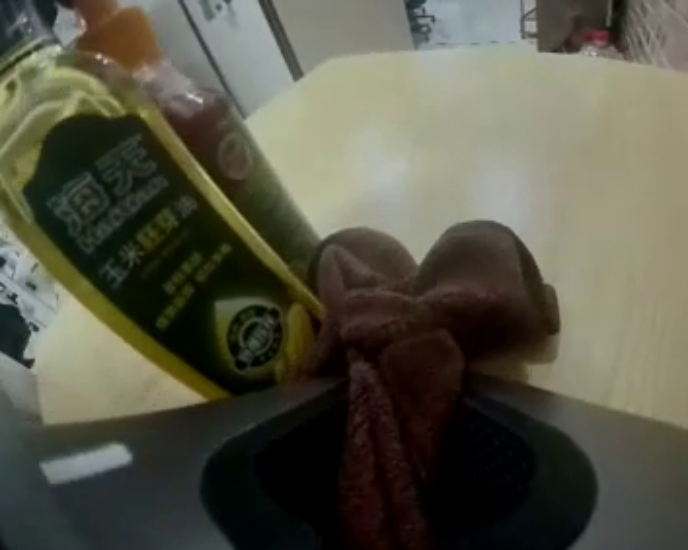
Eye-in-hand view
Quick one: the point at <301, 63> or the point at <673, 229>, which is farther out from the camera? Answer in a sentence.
Seen from the camera, of the point at <673, 229> and the point at <301, 63> the further one is the point at <301, 63>.
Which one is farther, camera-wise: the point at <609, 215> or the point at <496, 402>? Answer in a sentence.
Measured from the camera, the farther of the point at <609, 215> and the point at <496, 402> is the point at <609, 215>.
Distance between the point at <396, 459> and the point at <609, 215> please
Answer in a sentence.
As the crow flies, the point at <396, 459> to the point at <609, 215> is 166 millimeters.
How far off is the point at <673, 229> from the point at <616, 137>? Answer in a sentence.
Measured in 3D, the distance from the point at <616, 137> to the point at <673, 229> is 90 millimeters.
